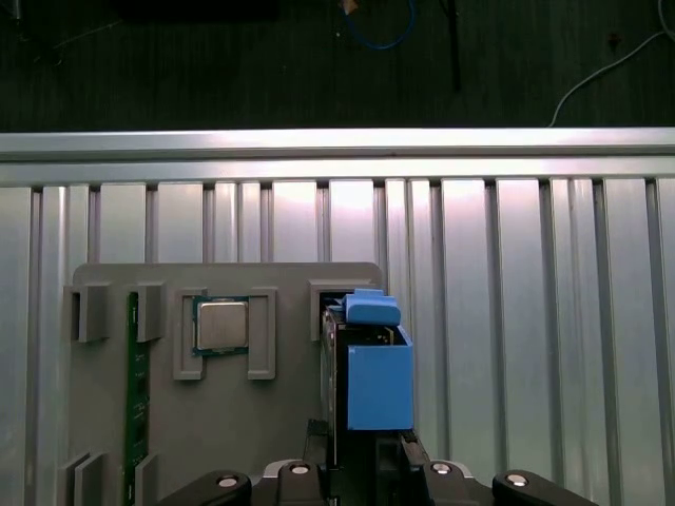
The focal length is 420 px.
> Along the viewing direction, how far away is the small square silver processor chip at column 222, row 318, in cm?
about 26.3 centimeters
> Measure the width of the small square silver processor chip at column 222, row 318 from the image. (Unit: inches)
about 1.2 inches
